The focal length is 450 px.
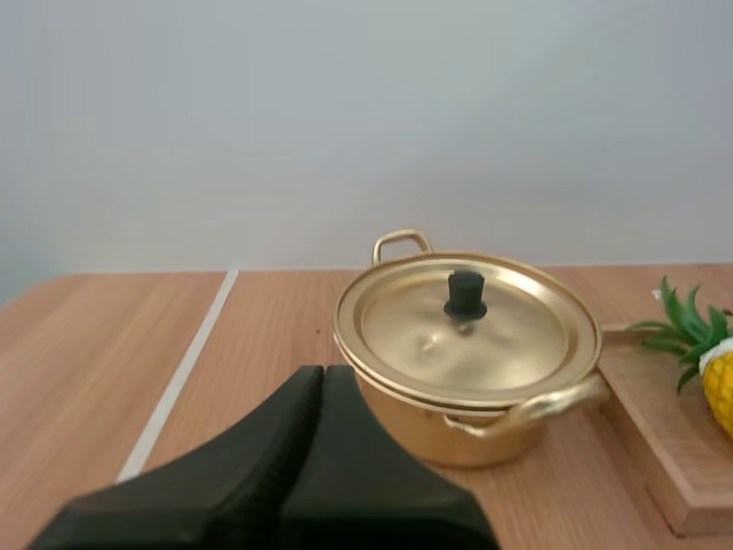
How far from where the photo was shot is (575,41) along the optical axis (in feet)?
1.29

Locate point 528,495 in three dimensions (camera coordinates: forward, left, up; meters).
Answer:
(0.259, -0.091, -0.132)

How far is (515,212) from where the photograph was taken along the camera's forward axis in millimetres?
475

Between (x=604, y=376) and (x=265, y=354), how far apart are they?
0.26 meters

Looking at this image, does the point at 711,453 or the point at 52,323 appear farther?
the point at 52,323

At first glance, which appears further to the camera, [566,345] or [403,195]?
[403,195]

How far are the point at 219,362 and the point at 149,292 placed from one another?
155 millimetres

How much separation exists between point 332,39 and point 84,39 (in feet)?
0.71

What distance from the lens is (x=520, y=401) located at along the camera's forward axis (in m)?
0.21

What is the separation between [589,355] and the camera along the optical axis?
0.840 ft

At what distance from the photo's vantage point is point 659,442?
26.1cm

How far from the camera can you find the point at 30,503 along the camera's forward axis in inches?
10.19

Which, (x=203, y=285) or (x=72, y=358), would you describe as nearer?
(x=72, y=358)

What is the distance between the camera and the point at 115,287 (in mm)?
476

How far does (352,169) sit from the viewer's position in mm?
450

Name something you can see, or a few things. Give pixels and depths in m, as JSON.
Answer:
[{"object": "small black knob", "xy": [464, 293], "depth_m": 0.275}, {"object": "bench", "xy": [80, 345], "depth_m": 0.388}, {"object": "pot", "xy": [452, 433], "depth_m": 0.246}]

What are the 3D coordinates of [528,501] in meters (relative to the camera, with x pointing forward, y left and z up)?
(0.256, -0.089, -0.133)

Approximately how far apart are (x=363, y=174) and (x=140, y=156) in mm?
223
